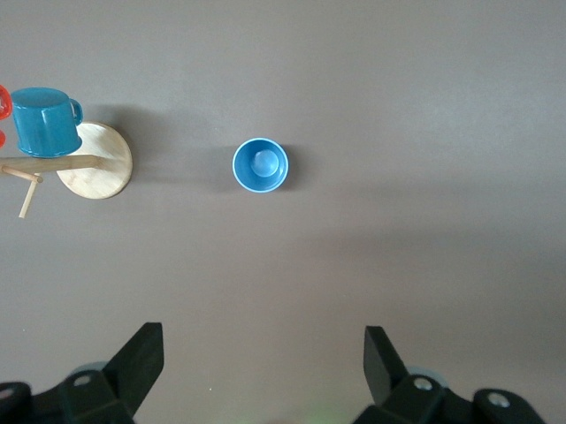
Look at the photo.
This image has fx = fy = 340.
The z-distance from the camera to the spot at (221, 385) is 67.6cm.
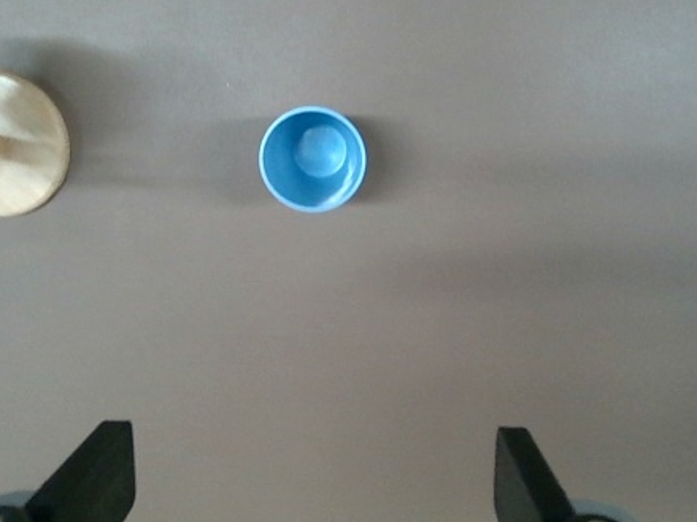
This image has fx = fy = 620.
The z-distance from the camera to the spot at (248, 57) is 53.7cm.
